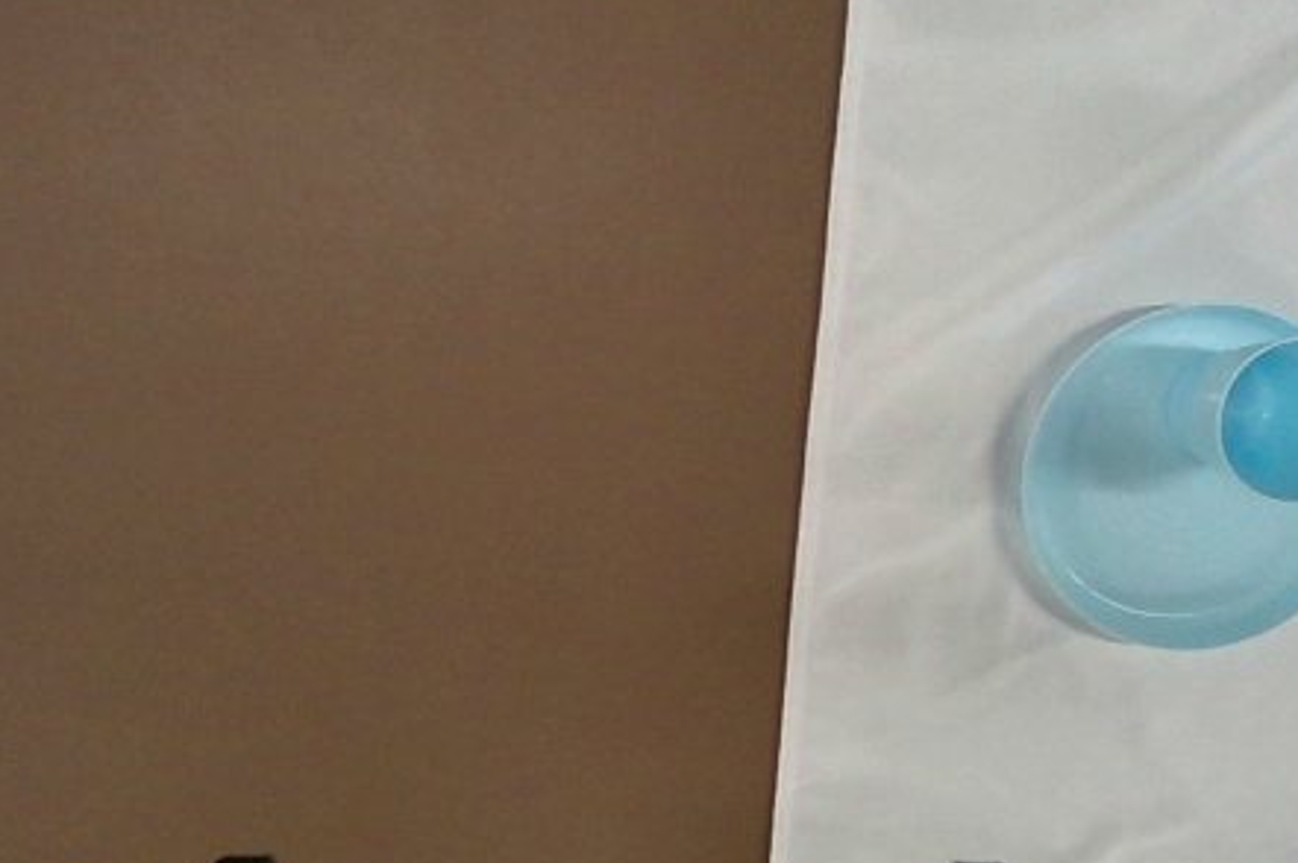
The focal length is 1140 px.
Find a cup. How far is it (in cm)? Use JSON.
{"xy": [1278, 412], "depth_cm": 55.3}
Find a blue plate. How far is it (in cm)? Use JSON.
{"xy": [1167, 556], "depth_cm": 61.0}
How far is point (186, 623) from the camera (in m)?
0.638
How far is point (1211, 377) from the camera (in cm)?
55.2
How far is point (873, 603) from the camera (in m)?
0.626
